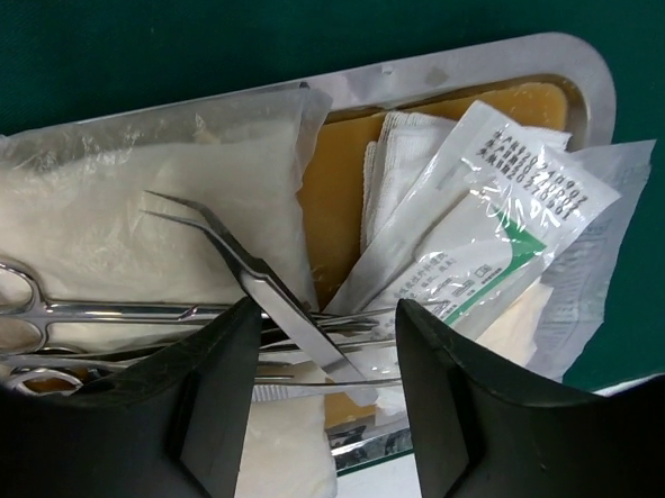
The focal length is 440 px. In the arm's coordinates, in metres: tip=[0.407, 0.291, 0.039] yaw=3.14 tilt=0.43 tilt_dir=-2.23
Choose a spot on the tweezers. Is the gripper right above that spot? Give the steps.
Tweezers: at (257, 278)
Where the gripper would land: (309, 272)
Offset right in the image ≈ -0.021 m
Offset up in the image ≈ 0.016 m
Image right, in the arm's axes = (cos(yaw), sin(yaw)) = (cos(3.14), sin(3.14)) = (-1.000, 0.002)
Image up, in the arm's axes = (-sin(yaw), cos(yaw)) = (-0.002, -1.000)
Move = offset right * image right + offset up * image up = -0.021 * (-1.000, 0.002) + 0.016 * (-0.002, -1.000) = (0.021, -0.016) m
Goal = tip + move = (0.407, 0.291) + (0.021, -0.016) = (0.428, 0.275) m
Distance to move = sqrt(0.021^2 + (-0.016)^2) = 0.026 m
Lined up (within 0.02 m)? 0.026 >= 0.02, so no
